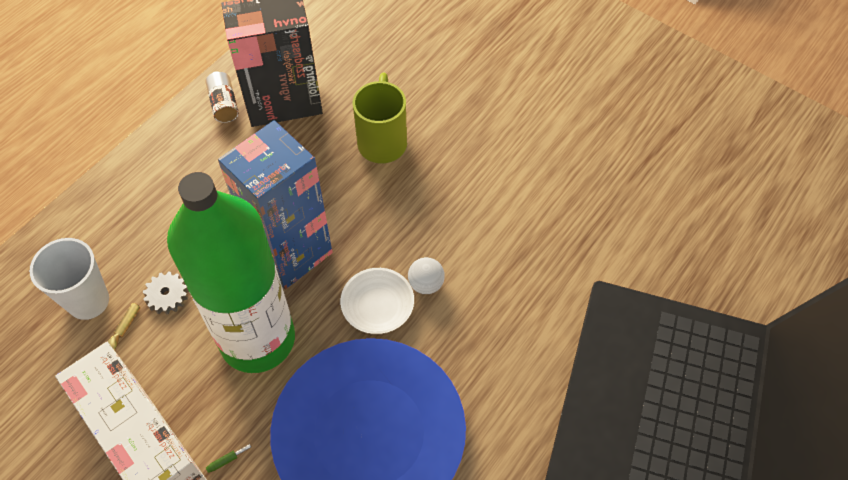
distance camera to the gear at (x=169, y=299) = 1030 mm
the surface at (x=329, y=175) depth (from camera) = 1131 mm
nearer the camera, the surface at (x=729, y=369) or the battery at (x=222, y=97) = the surface at (x=729, y=369)
the box at (x=273, y=59) camera depth = 1072 mm
the surface at (x=745, y=0) depth value = 2249 mm
farther object (the surface at (x=305, y=192) | the surface at (x=324, y=175)) = the surface at (x=324, y=175)
distance from camera to the surface at (x=701, y=125) = 1170 mm
the surface at (x=118, y=23) depth value = 2216 mm
